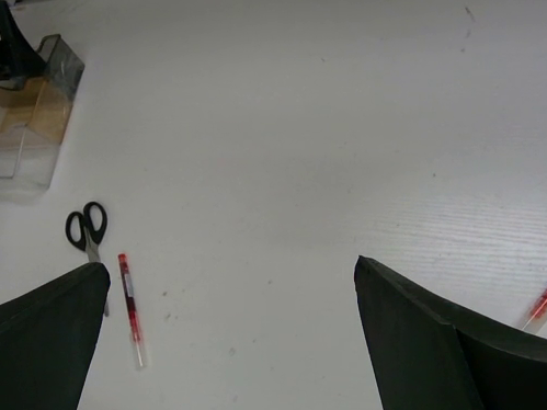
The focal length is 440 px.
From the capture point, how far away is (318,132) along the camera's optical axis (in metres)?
0.514

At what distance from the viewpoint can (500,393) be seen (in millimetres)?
66

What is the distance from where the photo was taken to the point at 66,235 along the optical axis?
0.574 meters

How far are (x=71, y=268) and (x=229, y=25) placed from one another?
0.401m

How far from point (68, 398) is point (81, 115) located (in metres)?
0.616

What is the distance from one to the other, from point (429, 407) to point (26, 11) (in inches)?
37.57

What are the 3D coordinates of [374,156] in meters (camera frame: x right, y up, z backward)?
(0.110, 0.053, -0.483)

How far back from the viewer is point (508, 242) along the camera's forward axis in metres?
0.414

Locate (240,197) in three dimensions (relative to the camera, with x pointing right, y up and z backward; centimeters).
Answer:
(-4.0, 0.8, -51.4)

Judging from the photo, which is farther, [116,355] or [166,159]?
[166,159]

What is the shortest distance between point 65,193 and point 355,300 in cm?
42.9

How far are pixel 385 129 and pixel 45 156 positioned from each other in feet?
1.546

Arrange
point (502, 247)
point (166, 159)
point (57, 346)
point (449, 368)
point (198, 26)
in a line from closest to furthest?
1. point (449, 368)
2. point (57, 346)
3. point (502, 247)
4. point (166, 159)
5. point (198, 26)

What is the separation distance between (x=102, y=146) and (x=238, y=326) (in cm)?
33.5

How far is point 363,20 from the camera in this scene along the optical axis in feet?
1.809

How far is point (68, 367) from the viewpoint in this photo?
112 millimetres

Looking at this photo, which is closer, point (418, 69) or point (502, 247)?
point (502, 247)

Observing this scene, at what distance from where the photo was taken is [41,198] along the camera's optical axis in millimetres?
612

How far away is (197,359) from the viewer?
1.511 feet

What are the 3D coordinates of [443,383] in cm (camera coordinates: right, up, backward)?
(3.3, -3.5, -8.5)

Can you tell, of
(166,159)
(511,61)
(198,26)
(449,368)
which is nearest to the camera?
(449,368)

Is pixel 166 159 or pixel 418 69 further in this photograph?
pixel 166 159

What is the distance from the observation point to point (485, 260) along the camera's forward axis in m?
0.415
